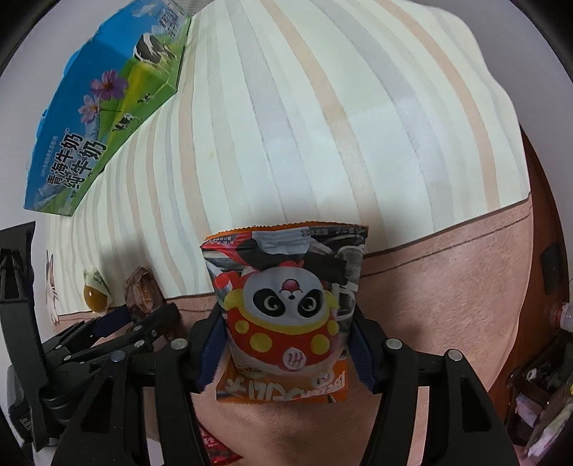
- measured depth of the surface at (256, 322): 8.7 cm.
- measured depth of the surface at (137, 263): 17.2 cm.
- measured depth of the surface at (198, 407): 15.7 cm.
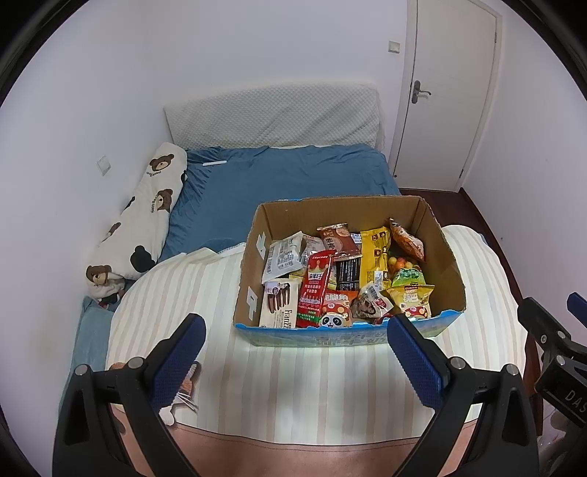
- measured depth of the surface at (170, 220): 107.5 cm.
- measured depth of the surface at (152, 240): 93.1 cm.
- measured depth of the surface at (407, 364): 8.4 cm.
